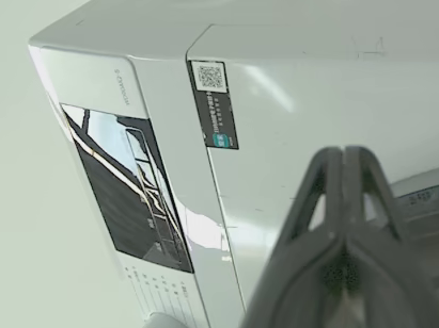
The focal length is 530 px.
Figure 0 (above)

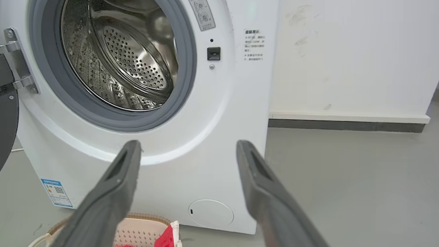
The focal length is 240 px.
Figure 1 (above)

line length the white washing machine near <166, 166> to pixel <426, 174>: 33.7 inches
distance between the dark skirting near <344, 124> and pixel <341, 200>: 16.6 inches
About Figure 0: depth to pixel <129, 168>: 16.7 inches
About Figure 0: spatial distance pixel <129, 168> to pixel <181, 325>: 7.3 inches
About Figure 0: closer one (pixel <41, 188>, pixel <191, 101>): Pixel <191, 101>
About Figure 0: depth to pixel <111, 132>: 16.0 inches
